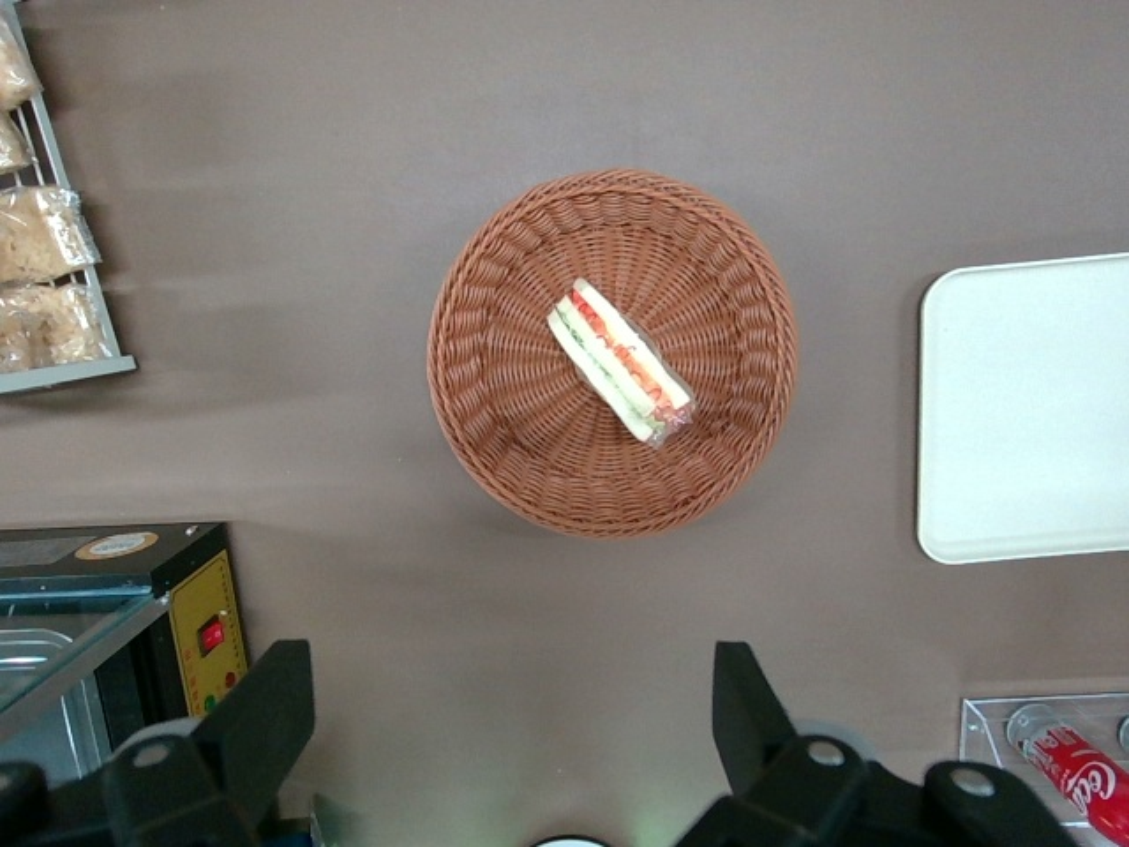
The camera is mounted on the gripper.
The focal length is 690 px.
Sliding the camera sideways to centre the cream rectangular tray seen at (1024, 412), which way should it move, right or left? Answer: right
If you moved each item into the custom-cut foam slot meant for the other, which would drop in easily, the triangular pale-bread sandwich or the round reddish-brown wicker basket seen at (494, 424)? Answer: the triangular pale-bread sandwich
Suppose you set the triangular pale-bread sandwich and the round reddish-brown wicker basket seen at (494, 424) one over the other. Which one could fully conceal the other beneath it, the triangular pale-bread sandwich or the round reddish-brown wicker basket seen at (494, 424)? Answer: the round reddish-brown wicker basket
